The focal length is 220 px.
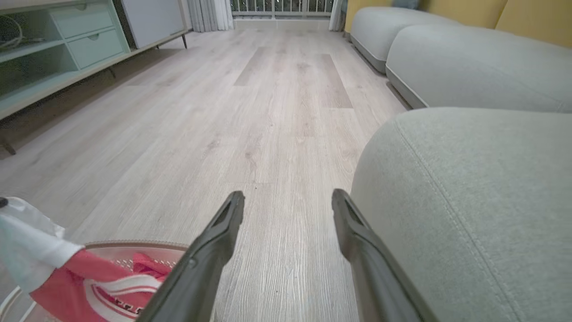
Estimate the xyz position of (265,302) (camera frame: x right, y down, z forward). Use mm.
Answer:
(-43, 299, 474)

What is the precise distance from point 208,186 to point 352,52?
2.214 metres

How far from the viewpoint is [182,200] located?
0.708 metres

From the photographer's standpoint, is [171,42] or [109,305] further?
[171,42]

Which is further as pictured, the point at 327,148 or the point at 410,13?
the point at 410,13

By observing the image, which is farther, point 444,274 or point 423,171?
point 423,171

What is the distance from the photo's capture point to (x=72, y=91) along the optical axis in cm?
151.0

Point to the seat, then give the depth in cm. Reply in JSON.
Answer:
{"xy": [468, 188], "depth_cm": 23.7}

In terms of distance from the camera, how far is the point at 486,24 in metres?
1.401

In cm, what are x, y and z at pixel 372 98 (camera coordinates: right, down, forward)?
(52.2, -38.1, 134.1)

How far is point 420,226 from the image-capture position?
0.256 metres

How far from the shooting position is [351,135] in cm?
100.9

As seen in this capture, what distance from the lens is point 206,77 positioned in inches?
66.41

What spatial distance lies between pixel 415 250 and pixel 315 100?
1.171 metres

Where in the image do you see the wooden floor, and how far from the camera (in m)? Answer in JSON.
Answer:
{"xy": [277, 111], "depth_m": 1.210}

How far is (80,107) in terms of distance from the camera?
129.0cm

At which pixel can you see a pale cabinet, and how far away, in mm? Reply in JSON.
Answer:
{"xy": [54, 49], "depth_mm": 1121}

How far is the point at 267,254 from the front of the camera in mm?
561

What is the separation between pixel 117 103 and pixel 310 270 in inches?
58.09

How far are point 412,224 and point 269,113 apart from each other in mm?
1010
